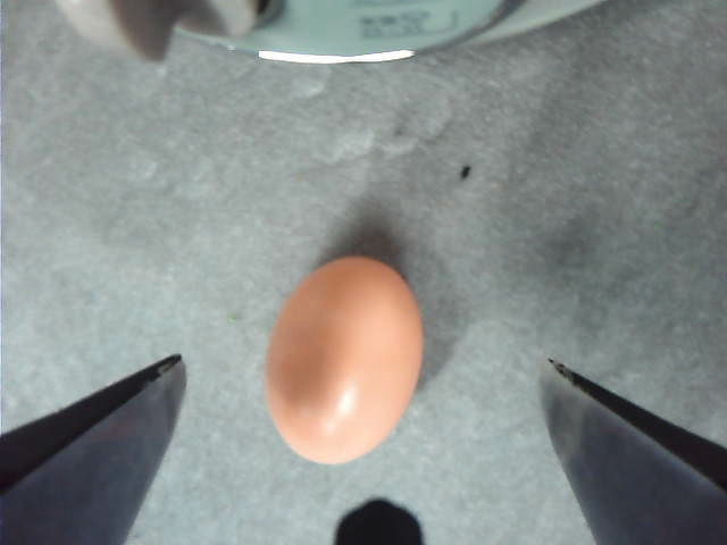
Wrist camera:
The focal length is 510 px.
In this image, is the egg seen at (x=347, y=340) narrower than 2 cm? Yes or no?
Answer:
No
